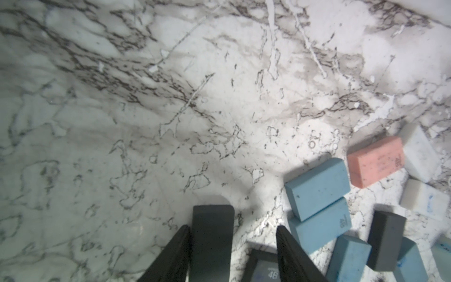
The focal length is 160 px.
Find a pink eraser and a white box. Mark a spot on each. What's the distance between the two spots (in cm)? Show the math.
Pink eraser: pixel (375, 162), depth: about 11.3 cm
White box: pixel (415, 194), depth: about 12.6 cm
Offset in the image plane: about 5.2 cm
Depth offset = 12.6 - 11.3 = 1.3 cm
Straight-line distance = sqrt(offset in the image plane^2 + depth offset^2) = sqrt(5.2^2 + 1.3^2) = 5.4 cm
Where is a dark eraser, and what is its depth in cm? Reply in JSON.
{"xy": [387, 224], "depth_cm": 12.0}
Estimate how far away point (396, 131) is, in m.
0.123
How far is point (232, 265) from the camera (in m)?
0.099
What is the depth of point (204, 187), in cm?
9.1
